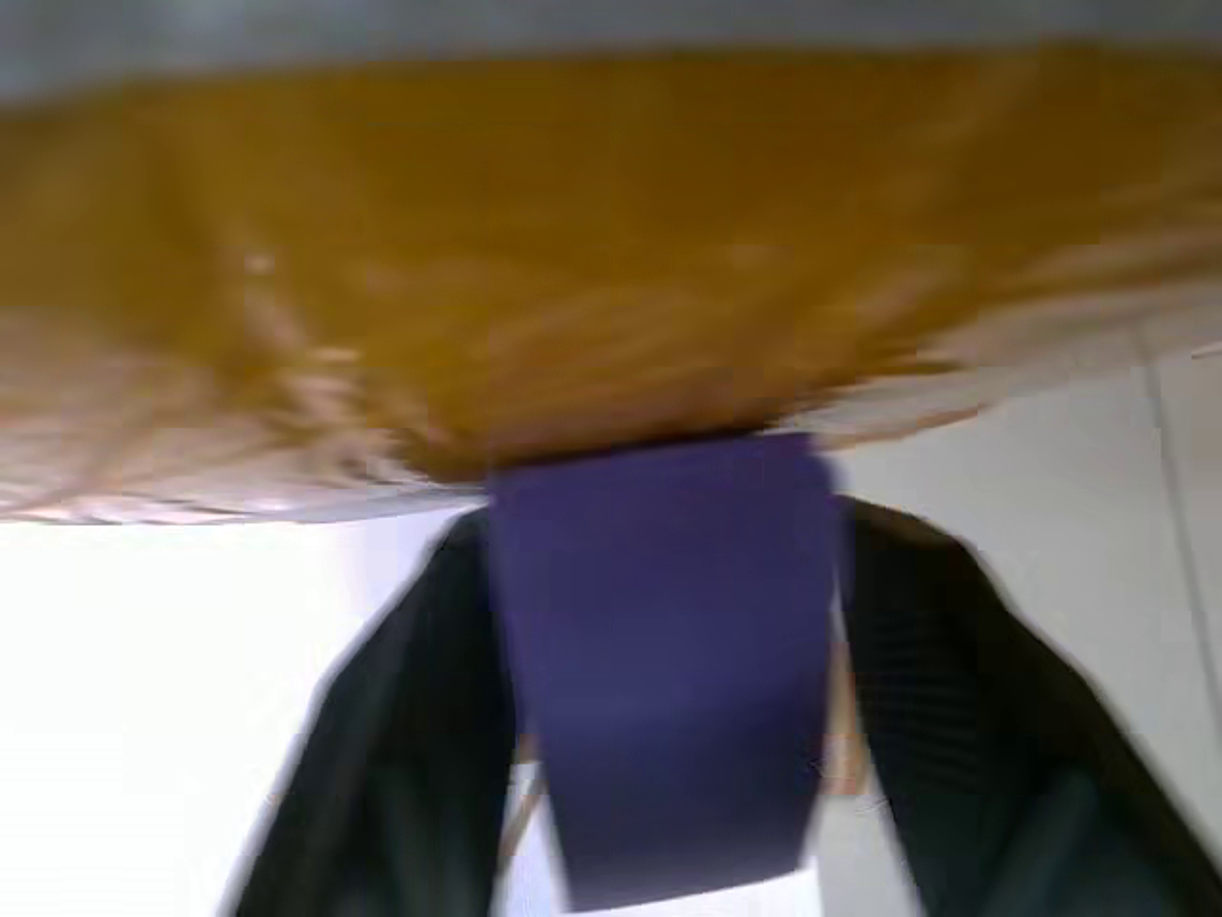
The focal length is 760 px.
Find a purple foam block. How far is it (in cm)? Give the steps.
Pixel: (663, 574)
Endpoints: (519, 696), (828, 644)
Span in pixels = √((828 - 519)² + (696 - 644)²) = 313 px
Physical span ≈ 3.0 cm
Depth = focal length × physical span / span in pixels = 760 × 3.0 / 313 = 7.3 cm
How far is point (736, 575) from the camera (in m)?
0.07
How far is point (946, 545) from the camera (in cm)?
8.1
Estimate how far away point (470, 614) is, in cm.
7.5
